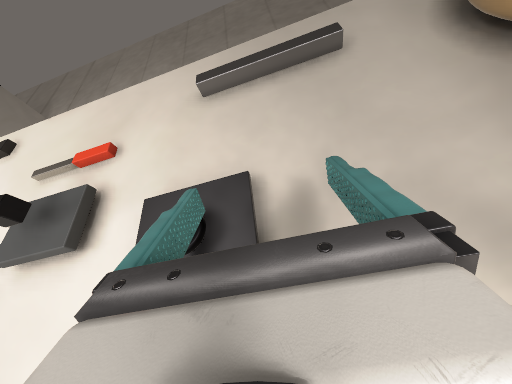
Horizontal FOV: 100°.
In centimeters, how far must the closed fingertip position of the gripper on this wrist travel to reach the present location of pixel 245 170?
11.0

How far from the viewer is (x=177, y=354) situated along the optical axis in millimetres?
47

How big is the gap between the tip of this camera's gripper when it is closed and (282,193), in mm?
76

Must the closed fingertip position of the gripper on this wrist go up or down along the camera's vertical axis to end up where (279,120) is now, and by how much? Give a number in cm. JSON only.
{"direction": "up", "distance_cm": 10.1}

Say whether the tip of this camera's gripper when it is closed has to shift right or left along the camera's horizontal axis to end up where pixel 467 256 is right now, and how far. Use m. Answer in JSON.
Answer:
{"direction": "right", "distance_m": 0.059}

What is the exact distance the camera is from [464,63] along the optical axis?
0.909ft

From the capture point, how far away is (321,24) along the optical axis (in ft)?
1.385

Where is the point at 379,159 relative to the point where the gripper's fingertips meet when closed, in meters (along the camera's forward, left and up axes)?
(0.058, -0.135, 0.032)

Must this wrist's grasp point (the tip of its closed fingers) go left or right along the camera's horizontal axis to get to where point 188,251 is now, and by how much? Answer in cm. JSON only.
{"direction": "left", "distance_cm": 7.1}

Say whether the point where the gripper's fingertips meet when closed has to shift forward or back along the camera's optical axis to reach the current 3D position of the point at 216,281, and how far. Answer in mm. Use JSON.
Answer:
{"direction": "back", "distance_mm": 121}

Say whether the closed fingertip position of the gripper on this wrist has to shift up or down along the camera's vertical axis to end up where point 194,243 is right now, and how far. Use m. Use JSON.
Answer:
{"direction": "down", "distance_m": 0.056}

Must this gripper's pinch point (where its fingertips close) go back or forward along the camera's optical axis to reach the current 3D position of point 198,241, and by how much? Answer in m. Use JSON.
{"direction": "forward", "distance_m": 0.028}

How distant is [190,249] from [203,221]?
0.099ft

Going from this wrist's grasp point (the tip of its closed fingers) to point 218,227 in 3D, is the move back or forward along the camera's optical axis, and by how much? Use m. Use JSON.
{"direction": "forward", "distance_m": 0.051}

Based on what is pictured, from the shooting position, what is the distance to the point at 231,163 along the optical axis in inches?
11.99

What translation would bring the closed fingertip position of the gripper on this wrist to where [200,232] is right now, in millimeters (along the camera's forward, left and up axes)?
(29, 60, -46)

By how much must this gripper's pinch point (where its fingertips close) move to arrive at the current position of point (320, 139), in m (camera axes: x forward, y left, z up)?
(0.096, -0.079, 0.063)

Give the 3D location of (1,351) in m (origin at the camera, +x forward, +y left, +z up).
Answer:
(0.257, 0.305, -0.191)
